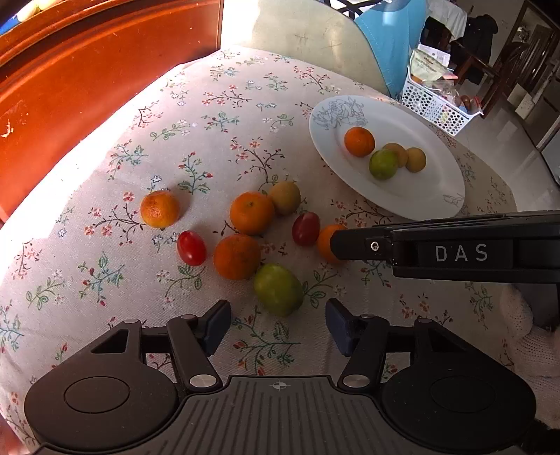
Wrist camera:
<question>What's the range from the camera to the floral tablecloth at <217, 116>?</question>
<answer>269 millimeters.</answer>
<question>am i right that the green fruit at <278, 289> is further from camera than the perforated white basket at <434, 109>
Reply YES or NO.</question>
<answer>NO.</answer>
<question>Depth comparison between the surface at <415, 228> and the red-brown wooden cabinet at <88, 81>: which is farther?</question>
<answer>The red-brown wooden cabinet at <88, 81>.</answer>
